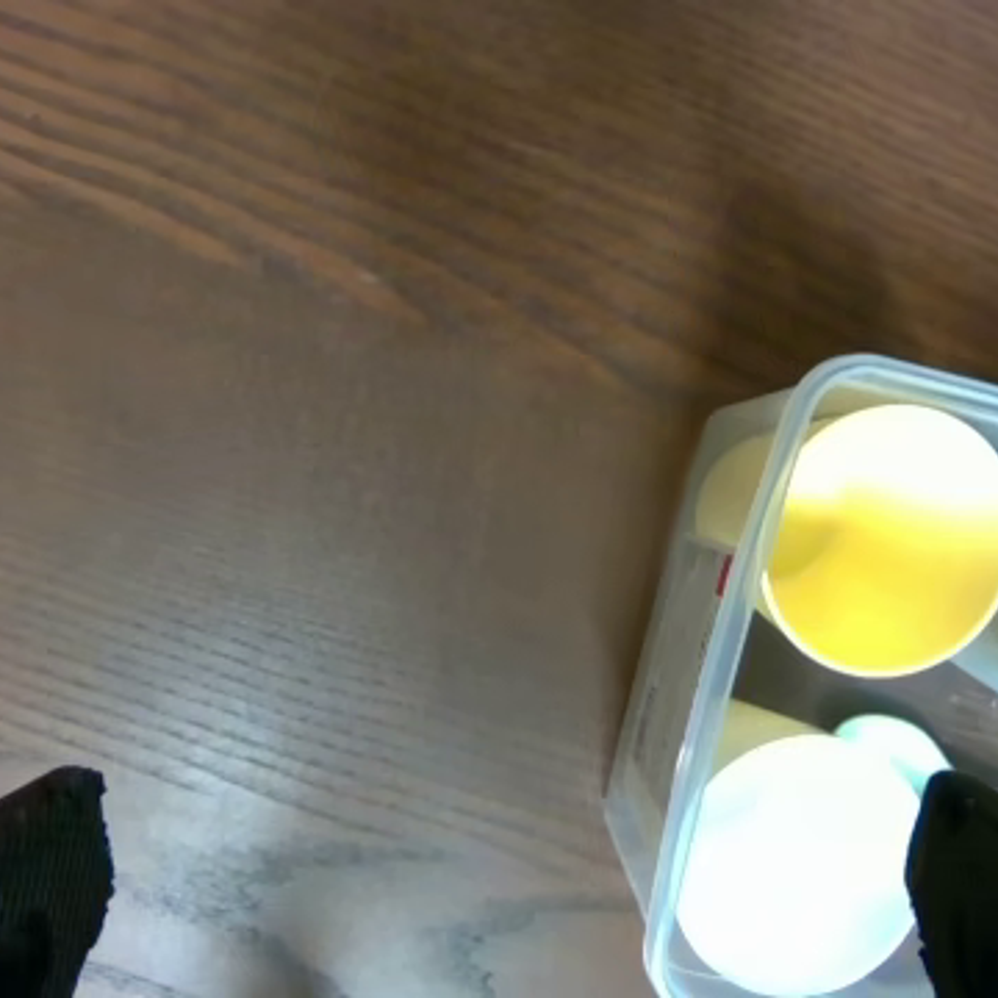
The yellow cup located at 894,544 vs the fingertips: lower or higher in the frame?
higher

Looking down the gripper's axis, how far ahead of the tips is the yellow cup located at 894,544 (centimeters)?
18.5 cm

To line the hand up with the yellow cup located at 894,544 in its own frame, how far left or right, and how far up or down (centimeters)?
right: 12.9 cm, down: 6.9 cm

